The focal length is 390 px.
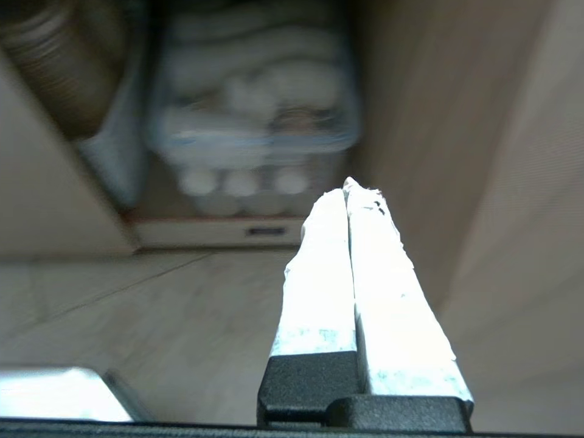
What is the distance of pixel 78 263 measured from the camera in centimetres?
78.0

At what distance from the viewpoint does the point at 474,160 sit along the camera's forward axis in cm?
30.8

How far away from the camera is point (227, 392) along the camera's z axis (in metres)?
0.663

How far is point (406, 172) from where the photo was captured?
0.454 m

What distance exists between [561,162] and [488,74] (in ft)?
0.305

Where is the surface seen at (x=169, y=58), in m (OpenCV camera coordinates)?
(-0.194, -0.257, 0.636)

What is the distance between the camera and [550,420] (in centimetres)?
24.6

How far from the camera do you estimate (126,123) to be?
0.654 meters

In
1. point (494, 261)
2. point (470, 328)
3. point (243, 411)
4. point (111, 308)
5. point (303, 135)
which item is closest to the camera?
point (494, 261)

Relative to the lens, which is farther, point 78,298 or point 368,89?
point 78,298

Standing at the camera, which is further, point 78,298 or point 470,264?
point 78,298

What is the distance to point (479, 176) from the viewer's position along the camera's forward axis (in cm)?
30.2

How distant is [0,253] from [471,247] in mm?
788

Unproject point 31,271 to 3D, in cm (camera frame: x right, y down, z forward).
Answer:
(-49.5, 10.1, 76.9)

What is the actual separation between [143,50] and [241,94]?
0.705ft

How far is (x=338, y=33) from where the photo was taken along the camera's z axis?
685 mm

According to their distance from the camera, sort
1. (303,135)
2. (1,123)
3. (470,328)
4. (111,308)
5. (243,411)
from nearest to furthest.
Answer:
(470,328), (1,123), (303,135), (243,411), (111,308)

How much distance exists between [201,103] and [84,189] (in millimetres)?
209

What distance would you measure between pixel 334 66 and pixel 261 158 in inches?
8.76

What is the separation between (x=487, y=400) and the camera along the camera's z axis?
0.324 meters

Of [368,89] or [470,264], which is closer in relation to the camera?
[470,264]

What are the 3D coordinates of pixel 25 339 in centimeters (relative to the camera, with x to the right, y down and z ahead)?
(-46.5, 21.1, 70.6)

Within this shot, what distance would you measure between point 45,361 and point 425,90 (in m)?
0.735
